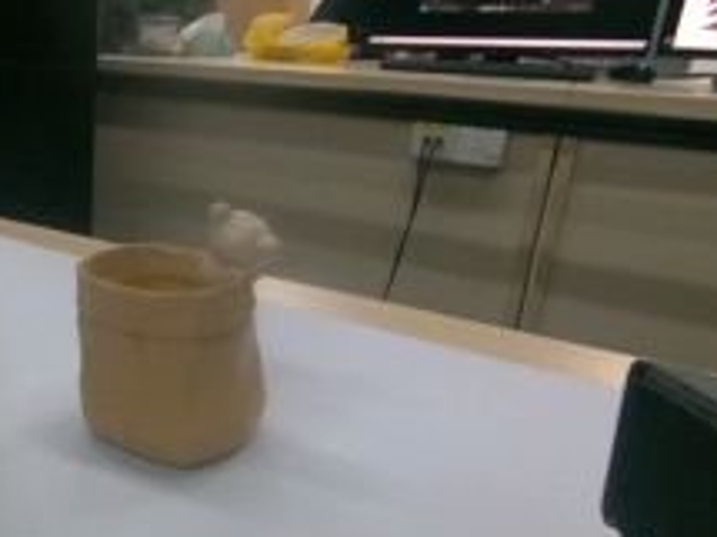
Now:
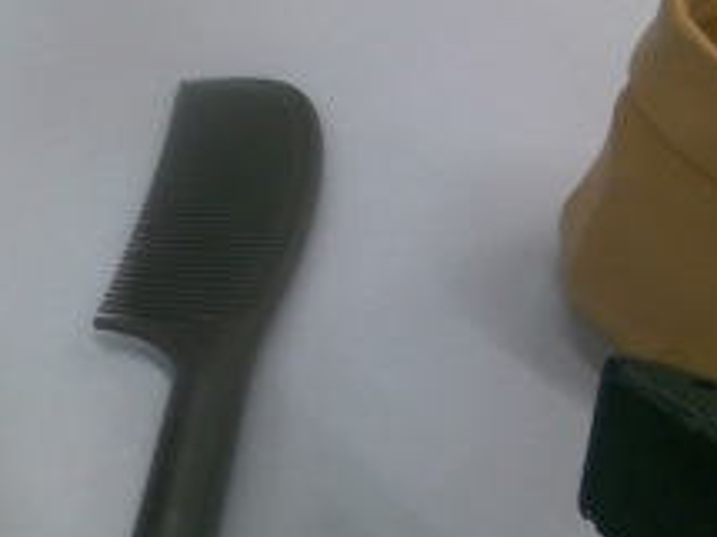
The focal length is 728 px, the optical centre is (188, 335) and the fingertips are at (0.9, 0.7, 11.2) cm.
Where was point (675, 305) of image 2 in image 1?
[122, 397]
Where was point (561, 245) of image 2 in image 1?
[82, 405]
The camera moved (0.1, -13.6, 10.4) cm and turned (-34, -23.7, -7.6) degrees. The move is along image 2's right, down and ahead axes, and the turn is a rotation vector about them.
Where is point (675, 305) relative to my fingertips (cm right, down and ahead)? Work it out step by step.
Match in image 1: (122, 397)
Lens distortion: small
Without the rotation = (122, 397) rotated by (34, 23.7, 7.6) degrees = (480, -75)
Shift in y = -75 - 305 = -380 px
Pixels from centre = -75 - 335 = -410 px
Depth = (focal length × move down - pixels from centre × move ahead) / shift = (728 × (-13.6) - (-410) × 10.4) / (-380) = (-9900.8 - (-4264)) / (-380) = -5636.8 / (-380) = 14.8 cm
Right of the camera = (x - centre x) × depth / focal length = (675 - 188) × 14.8 / 728 = 9.9 cm
Down from the camera = (y - centre y) × depth / focal length = (305 - 335) × 14.8 / 728 = -0.6 cm
From the fingertips = (right, down, depth) - fingertips = (9.9, -0.6, 14.8) - (0.9, 0.7, 11.2) = (9.0, -1.3, 3.6) cm
If I closed now, would that point be between the fingertips? no
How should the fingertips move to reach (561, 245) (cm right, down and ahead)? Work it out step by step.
Match in image 1: (82, 405)
Lens distortion: small
Without the rotation = (82, 405) rotated by (34, 23.7, 7.6) degrees = (429, -66)
Shift in y = -66 - 245 = -311 px
Pixels from centre = -66 - 335 = -401 px
Depth = (focal length × move down - pixels from centre × move ahead) / shift = (728 × (-13.6) - (-401) × 10.4) / (-311) = (-9900.8 - (-4170.4)) / (-311) = -5730.4 / (-311) = 18.4 cm
Right of the camera = (x - centre x) × depth / focal length = (561 - 188) × 18.4 / 728 = 9.4 cm
Down from the camera = (y - centre y) × depth / focal length = (245 - 335) × 18.4 / 728 = -2.3 cm
From the fingertips = (right, down, depth) - fingertips = (9.4, -2.3, 18.4) - (0.9, 0.7, 11.2) = (8.5, -3.0, 7.2) cm
If I closed now, would that point be between the fingertips? no
